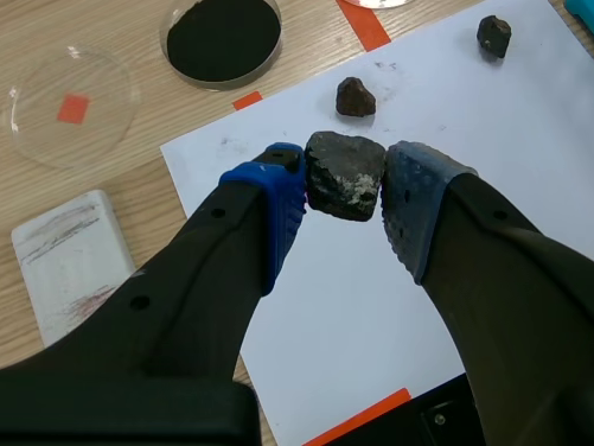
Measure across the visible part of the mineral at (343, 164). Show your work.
True span: about 2.5 cm
Endpoints: (334, 216), (348, 137)
Span in pixels = sqrt((348 - 334)^2 + (216 - 137)^2) = 80 px
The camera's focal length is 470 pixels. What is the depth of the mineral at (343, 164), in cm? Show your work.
Depth = focal length * true span / span in pixels = 470 * 2.5 / 80 = 14.7 cm
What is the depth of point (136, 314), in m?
0.074
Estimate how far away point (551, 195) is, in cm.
29.5
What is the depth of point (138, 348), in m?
0.067
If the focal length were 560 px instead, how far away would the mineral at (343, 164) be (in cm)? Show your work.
Depth = focal length * true span / span in pixels = 560 * 2.5 / 80 = 17.5 cm
